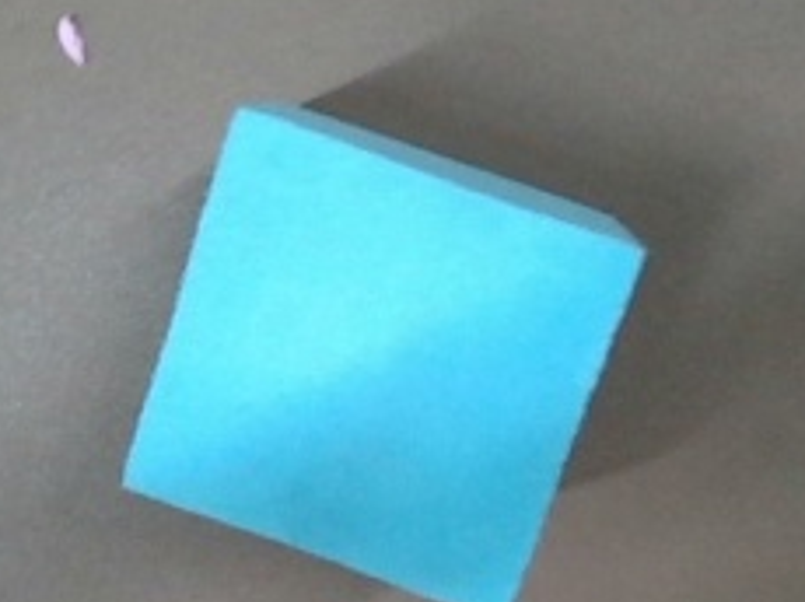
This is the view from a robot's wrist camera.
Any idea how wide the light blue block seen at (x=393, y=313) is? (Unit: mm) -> 59 mm.
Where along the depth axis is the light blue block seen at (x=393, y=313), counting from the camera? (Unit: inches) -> 7.6 in.
